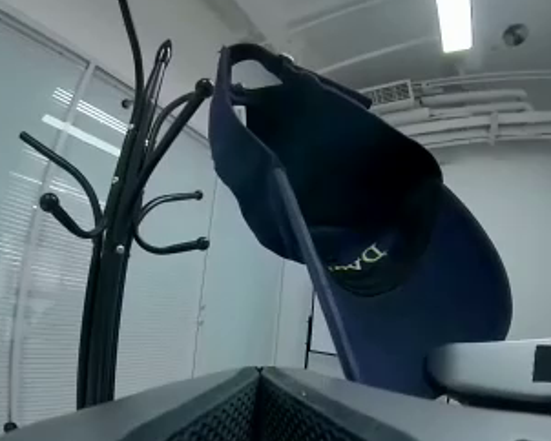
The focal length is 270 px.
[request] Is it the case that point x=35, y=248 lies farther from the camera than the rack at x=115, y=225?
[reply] Yes.
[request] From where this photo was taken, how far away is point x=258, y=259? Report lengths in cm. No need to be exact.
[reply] 245 centimeters.
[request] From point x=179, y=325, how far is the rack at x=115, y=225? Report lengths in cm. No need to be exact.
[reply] 149 centimeters.
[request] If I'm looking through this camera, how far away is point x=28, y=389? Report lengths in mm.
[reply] 816 millimeters.
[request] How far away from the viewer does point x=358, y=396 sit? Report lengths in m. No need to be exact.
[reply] 0.07 meters.
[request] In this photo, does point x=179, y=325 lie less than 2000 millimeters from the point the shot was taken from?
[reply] Yes.
